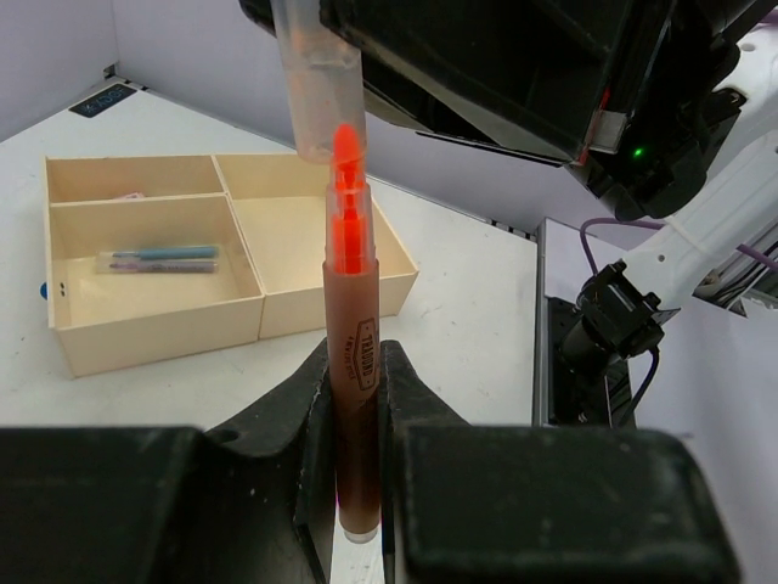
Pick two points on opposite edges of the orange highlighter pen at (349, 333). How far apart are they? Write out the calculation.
Real size ≈ 1.1 cm
Opposite edges: (327, 333), (378, 333)
Size in pixels = 378 − 327 = 51 px
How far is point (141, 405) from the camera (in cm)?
40.9
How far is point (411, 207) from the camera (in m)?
0.71
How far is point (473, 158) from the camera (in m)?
0.74
